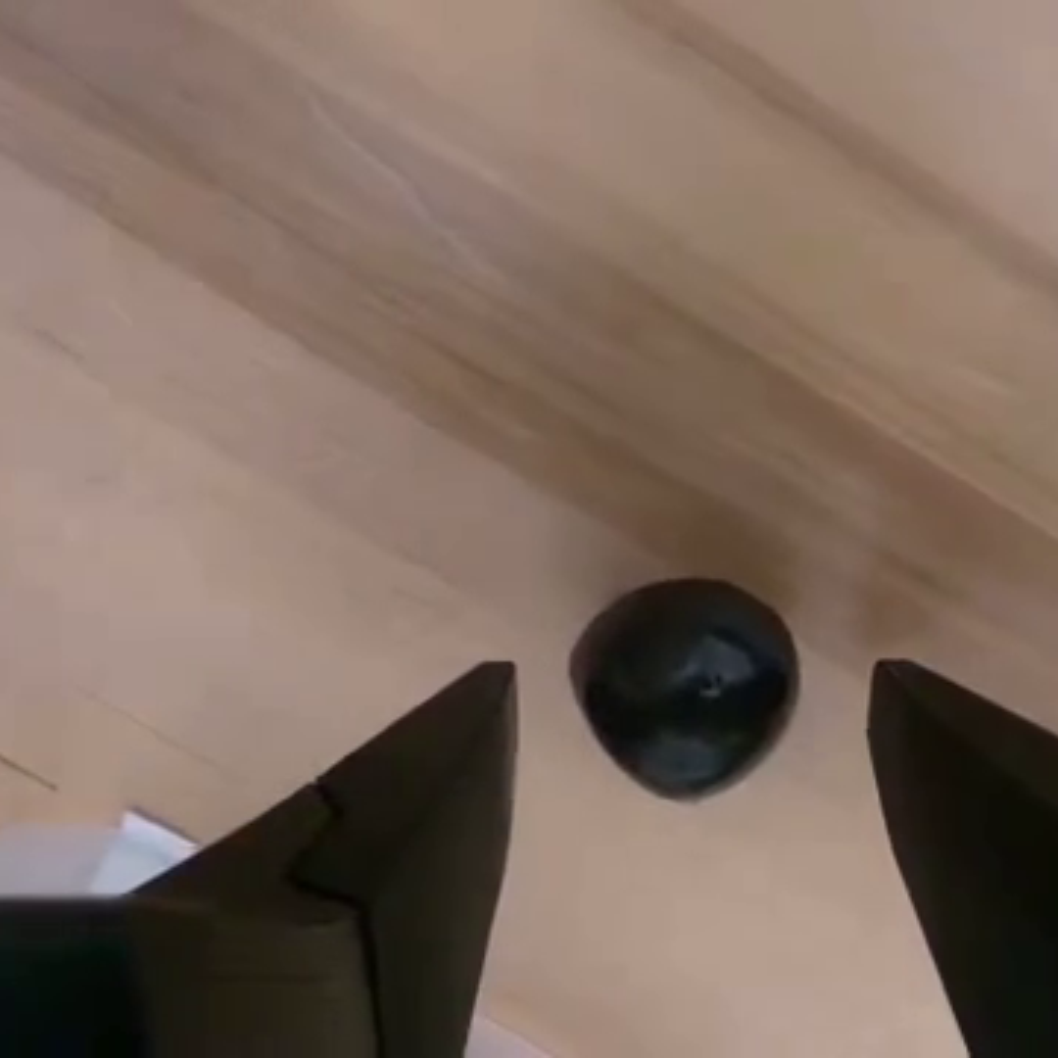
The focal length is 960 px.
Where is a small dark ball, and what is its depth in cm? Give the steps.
Pixel: (686, 683)
Edges: (610, 757), (762, 605)
Size in pixels = sqrt((762 - 610)^2 + (757 - 605)^2) = 215 px
Real size: about 2.5 cm
Distance = focal length * real size / size in pixels = 960 * 2.5 / 215 = 11.2 cm
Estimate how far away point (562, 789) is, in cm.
13.8
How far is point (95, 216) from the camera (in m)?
0.113
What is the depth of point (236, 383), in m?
0.120
